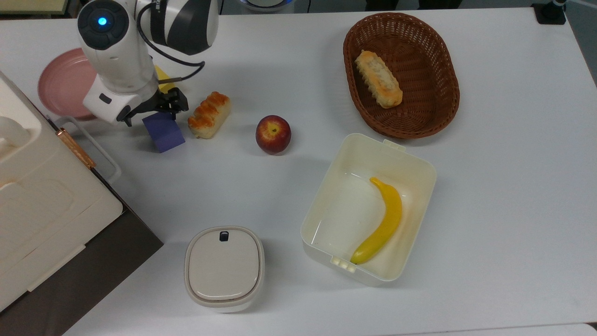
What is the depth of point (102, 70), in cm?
61.0
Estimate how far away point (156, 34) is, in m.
0.642
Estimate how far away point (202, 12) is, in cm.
62.5
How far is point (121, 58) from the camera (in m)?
0.586
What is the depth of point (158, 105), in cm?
81.6
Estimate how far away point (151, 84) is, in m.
0.699
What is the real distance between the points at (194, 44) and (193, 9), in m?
0.052
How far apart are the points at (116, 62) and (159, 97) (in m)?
0.188
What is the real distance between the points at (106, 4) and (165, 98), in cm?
25.7
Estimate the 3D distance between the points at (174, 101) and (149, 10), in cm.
22.1
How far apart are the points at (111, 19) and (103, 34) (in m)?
0.024
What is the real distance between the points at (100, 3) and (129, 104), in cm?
17.5
